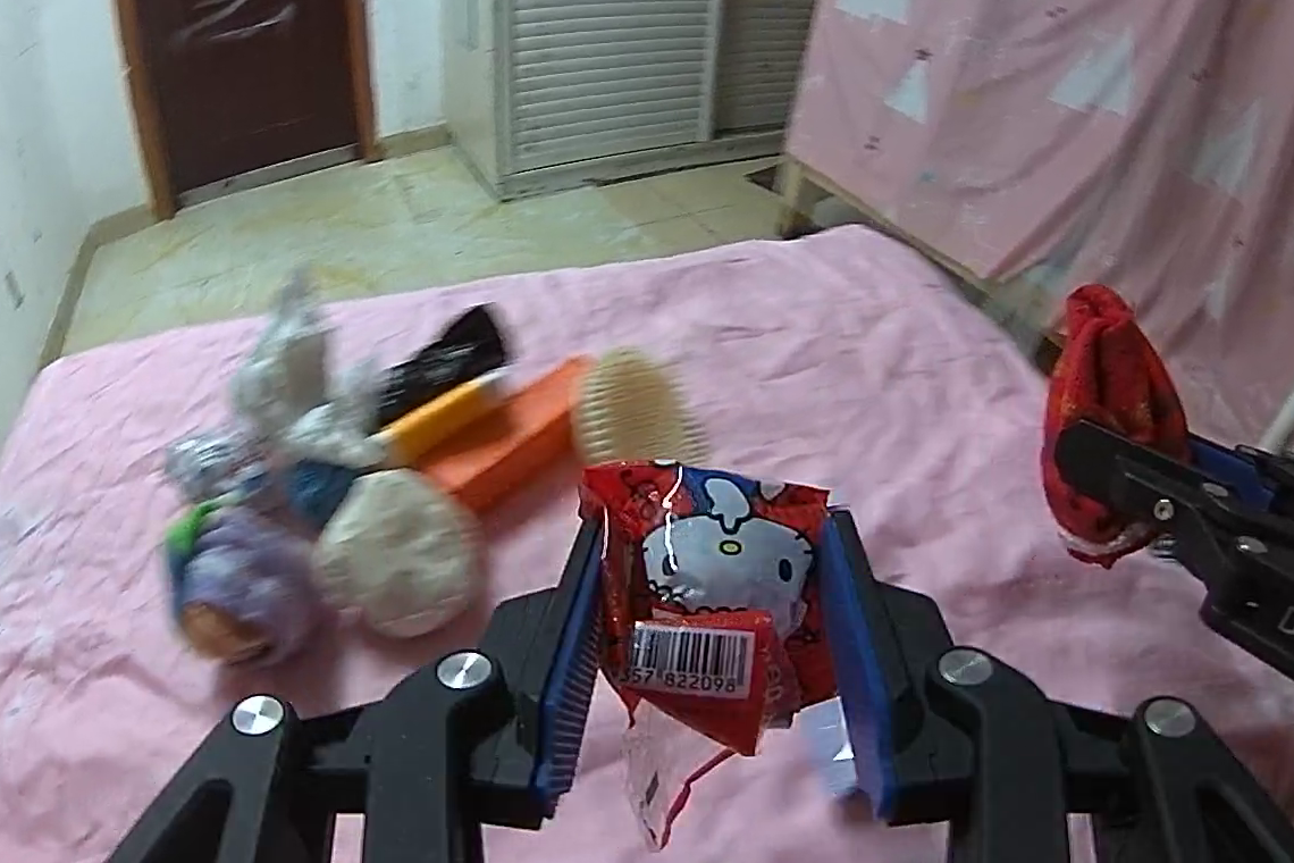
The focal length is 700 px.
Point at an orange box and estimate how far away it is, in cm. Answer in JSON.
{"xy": [497, 457], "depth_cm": 25.6}
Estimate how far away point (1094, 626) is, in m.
0.239
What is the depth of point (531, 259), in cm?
181.8
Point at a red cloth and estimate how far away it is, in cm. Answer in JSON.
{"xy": [1109, 375], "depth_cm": 16.8}
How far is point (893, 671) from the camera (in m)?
0.077
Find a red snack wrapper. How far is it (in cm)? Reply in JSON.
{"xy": [712, 605], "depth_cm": 10.8}
